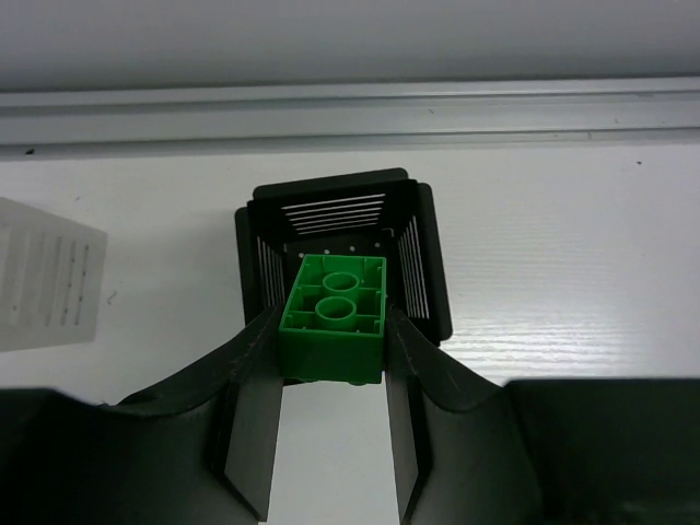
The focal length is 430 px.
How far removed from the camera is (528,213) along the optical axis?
29.4 centimetres

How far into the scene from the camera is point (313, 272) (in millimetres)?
161

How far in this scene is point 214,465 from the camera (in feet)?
0.229

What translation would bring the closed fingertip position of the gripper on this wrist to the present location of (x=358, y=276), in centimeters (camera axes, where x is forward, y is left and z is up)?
(1.4, -0.8, 1.4)

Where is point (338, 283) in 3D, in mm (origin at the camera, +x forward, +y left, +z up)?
(157, 6, -8)

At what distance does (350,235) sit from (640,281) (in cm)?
19.9

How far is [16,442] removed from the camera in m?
0.034

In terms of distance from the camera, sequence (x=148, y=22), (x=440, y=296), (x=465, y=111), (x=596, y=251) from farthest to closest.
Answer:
1. (x=465, y=111)
2. (x=596, y=251)
3. (x=148, y=22)
4. (x=440, y=296)

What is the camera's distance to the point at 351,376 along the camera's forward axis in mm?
135

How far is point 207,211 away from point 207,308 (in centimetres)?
6.6

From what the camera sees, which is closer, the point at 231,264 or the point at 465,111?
the point at 231,264

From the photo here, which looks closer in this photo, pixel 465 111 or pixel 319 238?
pixel 319 238

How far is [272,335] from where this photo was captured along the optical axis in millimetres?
119

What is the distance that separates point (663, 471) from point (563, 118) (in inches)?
13.23

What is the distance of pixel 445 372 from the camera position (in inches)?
3.43

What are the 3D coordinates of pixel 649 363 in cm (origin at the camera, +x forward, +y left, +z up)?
(28.2, -19.6, -6.7)

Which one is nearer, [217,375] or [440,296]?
[217,375]

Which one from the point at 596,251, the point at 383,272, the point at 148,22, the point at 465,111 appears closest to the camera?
the point at 383,272

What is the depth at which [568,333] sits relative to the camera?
0.931ft

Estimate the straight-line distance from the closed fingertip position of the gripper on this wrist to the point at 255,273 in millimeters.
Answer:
53

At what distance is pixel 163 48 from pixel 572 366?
340 mm

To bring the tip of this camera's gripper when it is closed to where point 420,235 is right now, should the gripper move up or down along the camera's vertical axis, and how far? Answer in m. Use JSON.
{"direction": "up", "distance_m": 0.031}

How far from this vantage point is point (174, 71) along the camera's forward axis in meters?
0.301

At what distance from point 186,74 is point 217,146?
0.055 m

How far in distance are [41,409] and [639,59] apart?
15.52 inches

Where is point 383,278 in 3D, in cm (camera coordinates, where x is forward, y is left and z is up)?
(15.4, -1.0, -0.5)

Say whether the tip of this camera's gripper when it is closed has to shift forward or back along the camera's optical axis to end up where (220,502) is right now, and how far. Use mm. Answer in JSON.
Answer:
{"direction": "back", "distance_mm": 75}
